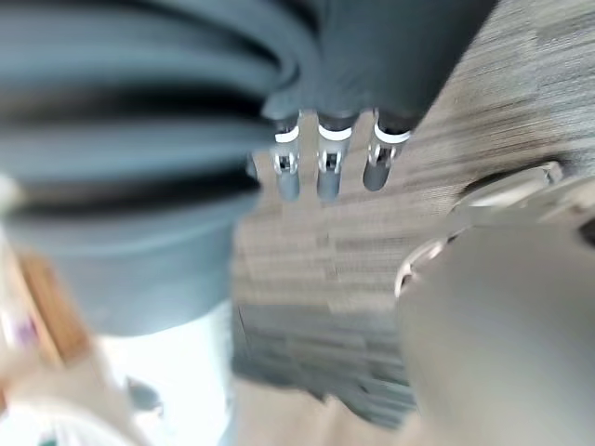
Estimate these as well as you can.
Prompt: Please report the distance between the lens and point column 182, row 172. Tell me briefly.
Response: Somewhere near 57 millimetres.

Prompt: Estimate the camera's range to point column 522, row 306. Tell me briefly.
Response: 127 millimetres or so.

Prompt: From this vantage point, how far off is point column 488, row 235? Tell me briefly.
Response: Roughly 171 millimetres.

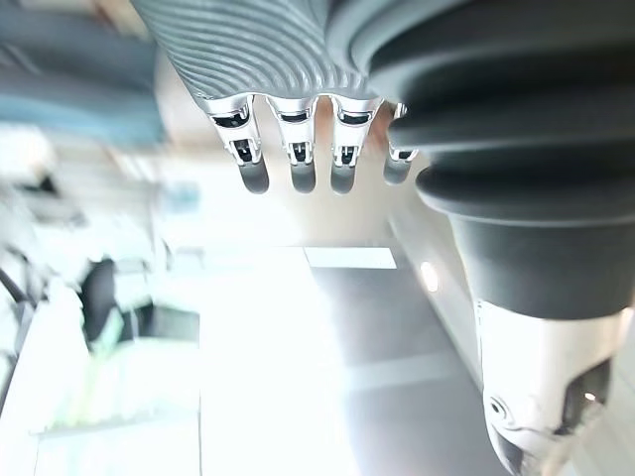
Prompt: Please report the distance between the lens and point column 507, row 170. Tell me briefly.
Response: Somewhere near 61 millimetres.

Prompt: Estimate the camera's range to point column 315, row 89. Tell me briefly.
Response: 85 millimetres or so.

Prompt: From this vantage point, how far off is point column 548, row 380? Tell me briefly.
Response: Roughly 75 millimetres.

